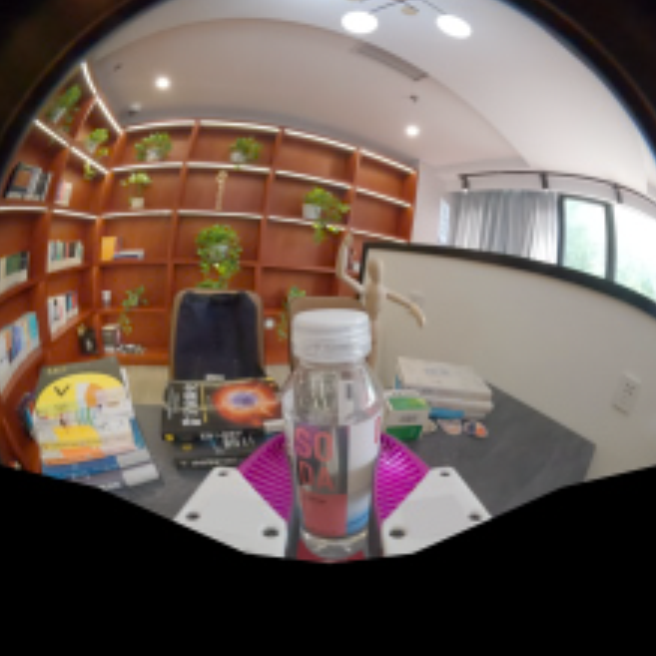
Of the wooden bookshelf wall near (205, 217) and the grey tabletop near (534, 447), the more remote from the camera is the wooden bookshelf wall.
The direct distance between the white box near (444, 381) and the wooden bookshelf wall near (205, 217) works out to two hundred thirty-three centimetres.
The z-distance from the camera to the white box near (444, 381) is fifty-six centimetres.
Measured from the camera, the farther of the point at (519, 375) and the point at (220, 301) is the point at (220, 301).
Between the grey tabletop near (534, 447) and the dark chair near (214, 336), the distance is one hundred six centimetres.
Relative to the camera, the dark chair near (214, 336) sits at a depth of ninety-two centimetres.
